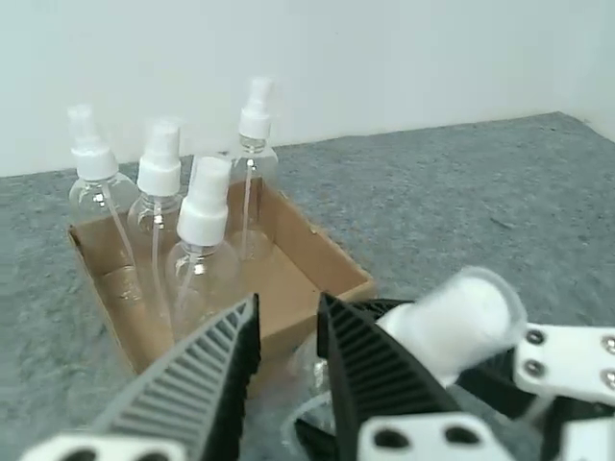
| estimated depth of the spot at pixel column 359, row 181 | 58cm. |
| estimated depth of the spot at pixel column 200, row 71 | 52cm. |
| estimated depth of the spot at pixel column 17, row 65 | 45cm. |
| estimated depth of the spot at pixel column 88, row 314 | 39cm. |
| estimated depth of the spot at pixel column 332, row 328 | 12cm. |
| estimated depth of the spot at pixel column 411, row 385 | 9cm. |
